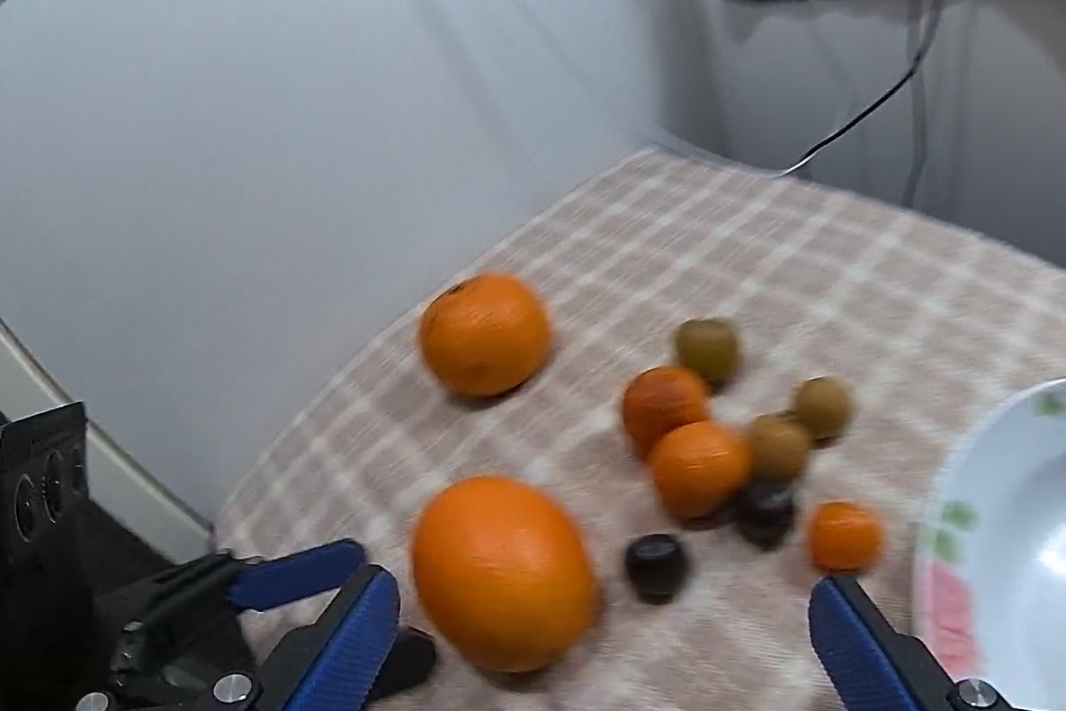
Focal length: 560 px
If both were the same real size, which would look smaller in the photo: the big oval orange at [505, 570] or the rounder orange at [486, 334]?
The rounder orange.
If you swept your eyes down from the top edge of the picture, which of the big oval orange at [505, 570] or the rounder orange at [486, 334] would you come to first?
The rounder orange.
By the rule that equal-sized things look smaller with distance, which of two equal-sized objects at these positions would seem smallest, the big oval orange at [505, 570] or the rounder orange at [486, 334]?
The rounder orange.
